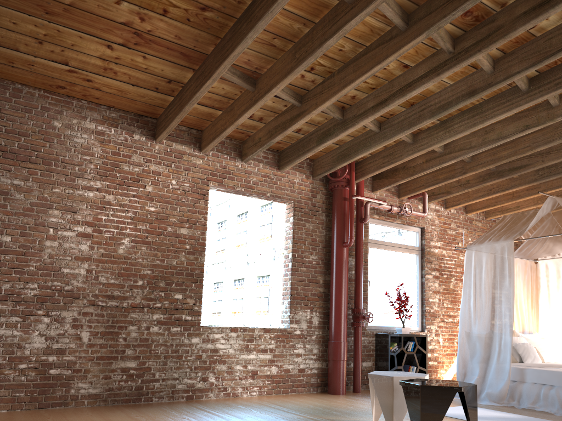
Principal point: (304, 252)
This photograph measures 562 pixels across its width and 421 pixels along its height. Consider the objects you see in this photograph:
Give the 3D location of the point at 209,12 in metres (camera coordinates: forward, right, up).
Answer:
(4.05, -0.81, 2.01)

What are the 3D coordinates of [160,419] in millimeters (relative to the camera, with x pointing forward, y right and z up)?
(4607, -1369, -1589)

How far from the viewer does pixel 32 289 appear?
499cm

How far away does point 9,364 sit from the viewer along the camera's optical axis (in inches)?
189

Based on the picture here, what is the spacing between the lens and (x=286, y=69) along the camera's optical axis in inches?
179

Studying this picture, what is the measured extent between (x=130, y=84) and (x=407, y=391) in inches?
163

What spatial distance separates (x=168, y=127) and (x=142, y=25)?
1.45 m

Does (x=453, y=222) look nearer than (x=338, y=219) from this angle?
No

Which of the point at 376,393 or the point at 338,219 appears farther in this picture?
the point at 338,219

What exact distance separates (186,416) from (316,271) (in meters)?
2.94

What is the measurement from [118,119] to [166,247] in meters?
1.59

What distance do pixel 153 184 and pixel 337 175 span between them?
260 cm

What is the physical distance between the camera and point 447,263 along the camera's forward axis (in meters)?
8.65

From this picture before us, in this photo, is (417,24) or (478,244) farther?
(478,244)

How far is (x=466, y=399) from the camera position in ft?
12.2

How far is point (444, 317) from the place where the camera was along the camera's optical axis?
27.7 feet

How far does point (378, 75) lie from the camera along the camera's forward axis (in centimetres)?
498

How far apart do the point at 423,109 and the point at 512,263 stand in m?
2.37

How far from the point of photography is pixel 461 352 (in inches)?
263

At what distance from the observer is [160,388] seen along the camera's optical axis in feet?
18.4

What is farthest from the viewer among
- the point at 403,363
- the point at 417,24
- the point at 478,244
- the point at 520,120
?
the point at 403,363

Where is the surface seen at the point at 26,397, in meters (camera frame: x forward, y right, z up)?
(4.86, -2.80, -1.46)

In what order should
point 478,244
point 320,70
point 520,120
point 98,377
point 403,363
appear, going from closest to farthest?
point 320,70, point 98,377, point 520,120, point 478,244, point 403,363
